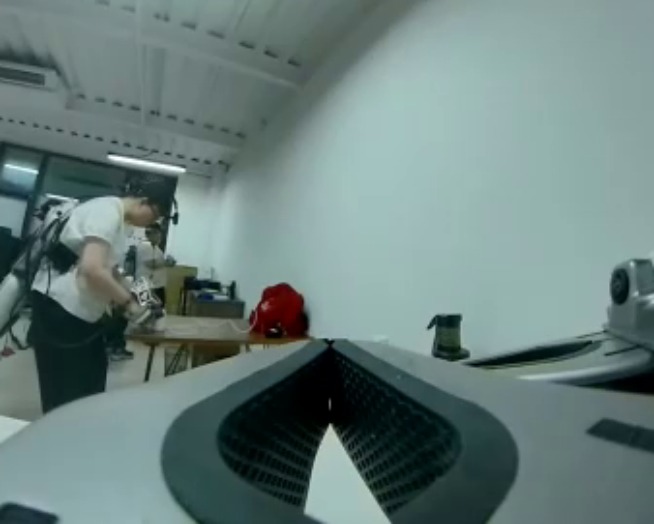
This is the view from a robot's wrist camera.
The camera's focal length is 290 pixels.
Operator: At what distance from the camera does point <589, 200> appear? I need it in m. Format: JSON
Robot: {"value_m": 0.60}
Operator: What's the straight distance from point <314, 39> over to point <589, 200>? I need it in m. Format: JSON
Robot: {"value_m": 2.29}
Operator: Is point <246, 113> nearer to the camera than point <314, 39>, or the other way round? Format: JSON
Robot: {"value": "point <314, 39>"}
